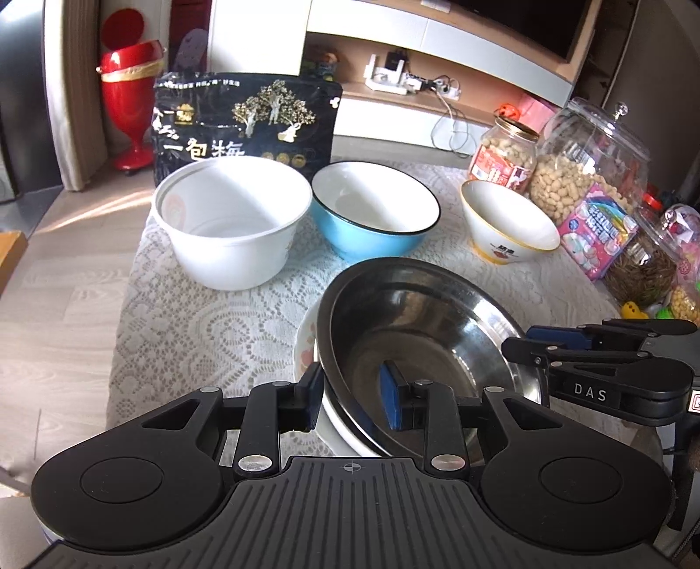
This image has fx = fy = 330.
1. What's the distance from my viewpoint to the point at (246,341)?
About 26.4 cm.
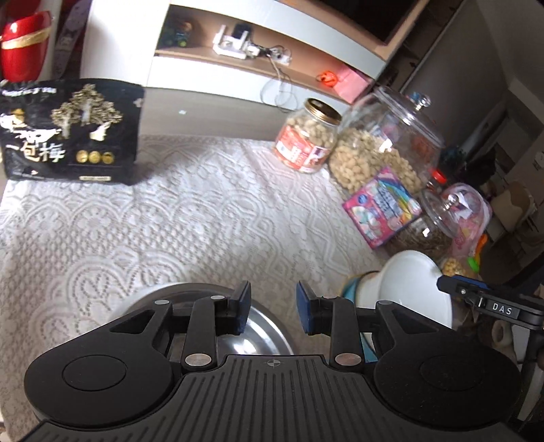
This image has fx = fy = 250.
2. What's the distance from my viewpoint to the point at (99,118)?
About 25.0 cm.
